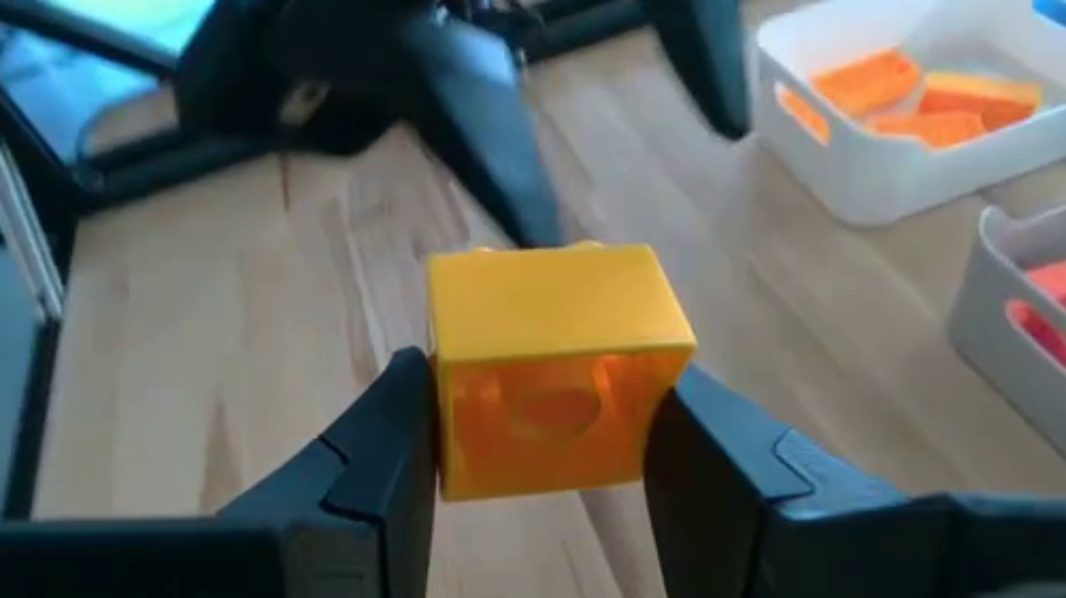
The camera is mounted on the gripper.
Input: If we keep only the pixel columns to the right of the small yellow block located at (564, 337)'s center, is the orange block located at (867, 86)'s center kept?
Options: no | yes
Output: yes
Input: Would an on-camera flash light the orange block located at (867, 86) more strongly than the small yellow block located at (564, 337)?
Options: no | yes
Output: no
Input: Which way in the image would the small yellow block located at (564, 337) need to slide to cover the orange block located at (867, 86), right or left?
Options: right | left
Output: right
